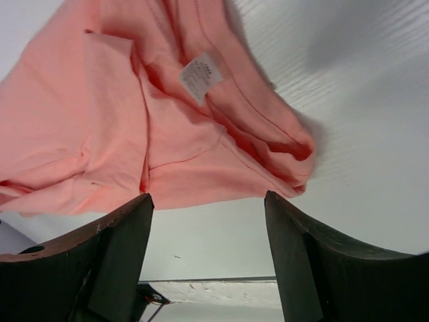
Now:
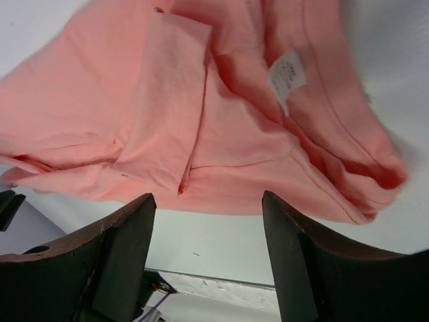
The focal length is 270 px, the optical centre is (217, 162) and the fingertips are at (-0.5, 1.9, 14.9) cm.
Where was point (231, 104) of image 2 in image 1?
[164, 104]
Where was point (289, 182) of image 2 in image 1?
[228, 168]
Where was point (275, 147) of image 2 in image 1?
[207, 137]
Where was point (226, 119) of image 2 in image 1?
[166, 118]
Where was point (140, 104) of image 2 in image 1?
[94, 114]
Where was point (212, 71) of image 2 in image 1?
[143, 78]
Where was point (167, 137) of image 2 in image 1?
[123, 142]
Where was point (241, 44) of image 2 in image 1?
[160, 52]
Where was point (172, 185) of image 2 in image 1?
[134, 185]
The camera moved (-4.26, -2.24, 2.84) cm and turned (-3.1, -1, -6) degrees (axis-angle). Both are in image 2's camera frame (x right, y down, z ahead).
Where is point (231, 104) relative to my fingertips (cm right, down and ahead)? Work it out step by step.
Same point in image 1: (164, 104)
Lens distortion: small
Corrected for the turn = (164, 104) rotated by (3.1, 1, 6) degrees = (175, 84)
Disparity in x = 175 - 231 = -56 px
Pixels from centre = 175 - 217 = -42 px
Depth = (focal length · move right - pixels from centre · move ahead) / disparity = (270 · (-4.26) - (-42) · 2.84) / (-56) = (-1150.2 - (-119.28)) / (-56) = -1030.92 / (-56) = 18.4 cm
Right of the camera = (x - centre x) · depth / focal length = (231 - 217) · 18.4 / 270 = 1.0 cm
Down from the camera = (y - centre y) · depth / focal length = (104 - 162) · 18.4 / 270 = -4.0 cm
From the fingertips = (right, down, depth) - fingertips = (1.0, -4.0, 18.4) - (-0.5, 1.9, 14.9) = (1.5, -5.9, 3.5) cm
Between the fingers? no
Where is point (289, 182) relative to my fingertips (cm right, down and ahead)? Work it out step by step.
Same point in image 1: (228, 168)
Lens distortion: small
Corrected for the turn = (228, 168) rotated by (3.1, 1, 6) degrees = (233, 155)
Disparity in x = 233 - 289 = -56 px
Pixels from centre = 233 - 217 = 16 px
Depth = (focal length · move right - pixels from centre · move ahead) / disparity = (270 · (-4.26) - 16 · 2.84) / (-56) = (-1150.2 - 45.44) / (-56) = -1195.64 / (-56) = 21.4 cm
Right of the camera = (x - centre x) · depth / focal length = (289 - 217) · 21.4 / 270 = 5.7 cm
Down from the camera = (y - centre y) · depth / focal length = (182 - 162) · 21.4 / 270 = 1.6 cm
From the fingertips = (right, down, depth) - fingertips = (5.7, 1.6, 21.4) - (-0.5, 1.9, 14.9) = (6.2, -0.3, 6.5) cm
Between the fingers? no
